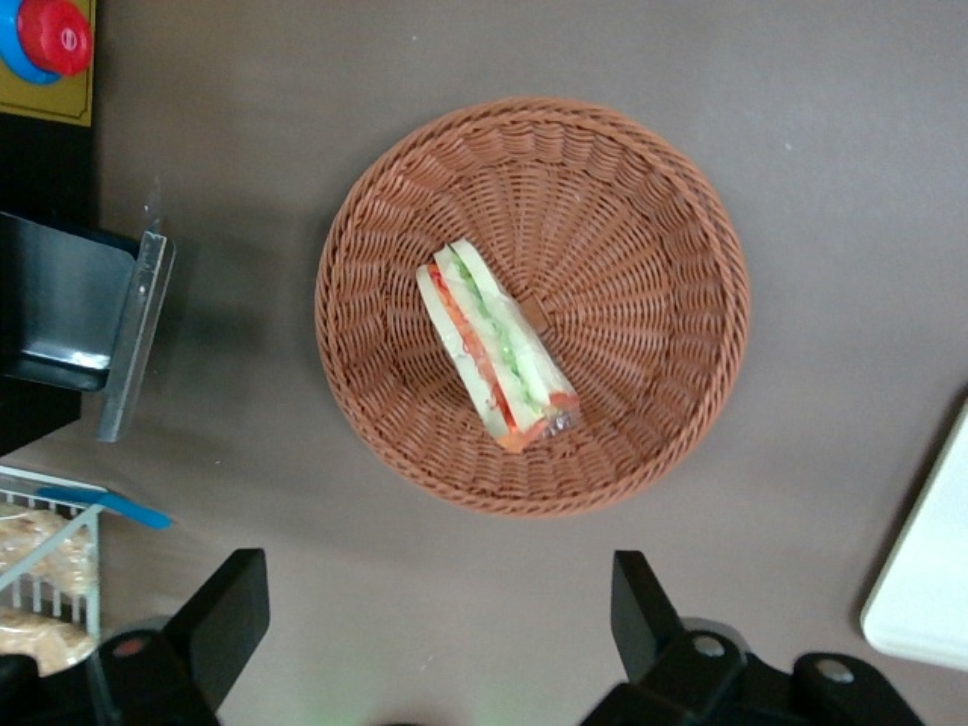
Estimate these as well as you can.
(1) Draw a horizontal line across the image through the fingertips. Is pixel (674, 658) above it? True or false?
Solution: False.
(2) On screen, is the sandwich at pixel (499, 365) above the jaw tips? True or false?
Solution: True.
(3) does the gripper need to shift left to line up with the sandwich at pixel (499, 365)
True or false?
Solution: False.
